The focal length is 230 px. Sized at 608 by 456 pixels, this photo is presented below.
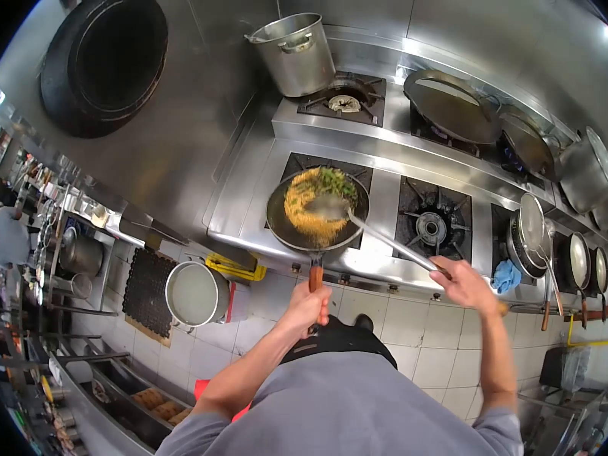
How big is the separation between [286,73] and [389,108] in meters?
0.402

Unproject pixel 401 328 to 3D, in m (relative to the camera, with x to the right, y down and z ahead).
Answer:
(0.614, 0.637, 1.289)

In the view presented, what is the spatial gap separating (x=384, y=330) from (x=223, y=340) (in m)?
1.032

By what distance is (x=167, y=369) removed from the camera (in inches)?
49.41

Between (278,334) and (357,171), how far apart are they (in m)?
0.608

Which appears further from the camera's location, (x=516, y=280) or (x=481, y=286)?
(x=516, y=280)

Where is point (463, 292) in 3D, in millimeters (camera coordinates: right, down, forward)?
(278, 113, 328)

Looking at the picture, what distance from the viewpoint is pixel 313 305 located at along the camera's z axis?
38.1cm

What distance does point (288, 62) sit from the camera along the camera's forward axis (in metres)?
0.626

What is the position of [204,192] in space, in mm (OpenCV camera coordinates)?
(-331, -117, 720)

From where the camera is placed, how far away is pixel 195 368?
1.242 meters

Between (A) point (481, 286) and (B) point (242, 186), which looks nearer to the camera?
(A) point (481, 286)

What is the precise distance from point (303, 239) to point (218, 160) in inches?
15.50

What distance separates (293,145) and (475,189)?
2.495 ft

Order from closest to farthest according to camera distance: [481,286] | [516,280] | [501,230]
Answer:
[481,286], [516,280], [501,230]

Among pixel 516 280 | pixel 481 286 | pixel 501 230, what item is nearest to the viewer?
pixel 481 286

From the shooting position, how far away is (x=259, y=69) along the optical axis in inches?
29.47

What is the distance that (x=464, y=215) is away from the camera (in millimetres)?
693

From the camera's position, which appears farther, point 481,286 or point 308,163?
point 308,163

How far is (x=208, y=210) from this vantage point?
736 mm

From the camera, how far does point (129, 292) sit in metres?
1.446

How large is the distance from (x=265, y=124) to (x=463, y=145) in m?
0.776

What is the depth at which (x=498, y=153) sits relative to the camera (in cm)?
67.7
